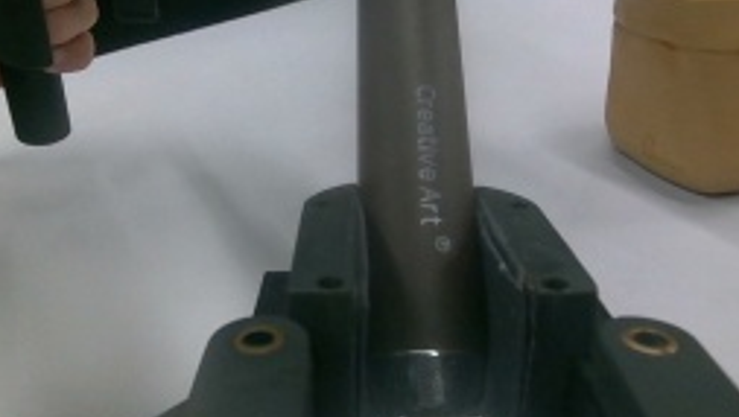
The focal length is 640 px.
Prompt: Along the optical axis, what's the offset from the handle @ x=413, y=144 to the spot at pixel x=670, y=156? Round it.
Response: 7 in.

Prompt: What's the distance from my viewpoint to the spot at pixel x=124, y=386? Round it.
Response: 8 in.

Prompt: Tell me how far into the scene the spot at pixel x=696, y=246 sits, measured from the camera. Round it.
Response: 9 in.

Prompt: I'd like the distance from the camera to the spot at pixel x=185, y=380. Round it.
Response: 8 in.

